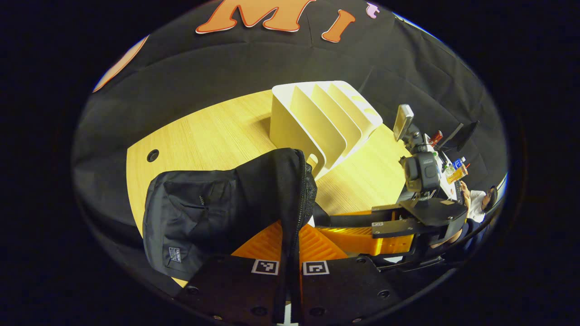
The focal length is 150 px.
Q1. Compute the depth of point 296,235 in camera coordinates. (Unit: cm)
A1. The depth is 10.8 cm.

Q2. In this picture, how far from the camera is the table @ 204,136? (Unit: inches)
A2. Its depth is about 15.8 in.

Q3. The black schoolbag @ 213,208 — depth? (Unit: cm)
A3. 24.8 cm.

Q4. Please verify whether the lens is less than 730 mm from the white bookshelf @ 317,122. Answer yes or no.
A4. yes

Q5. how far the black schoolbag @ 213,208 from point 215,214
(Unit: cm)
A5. About 1.5 cm apart.

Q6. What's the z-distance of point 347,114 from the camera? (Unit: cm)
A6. Point 347,114 sits about 34.4 cm away.

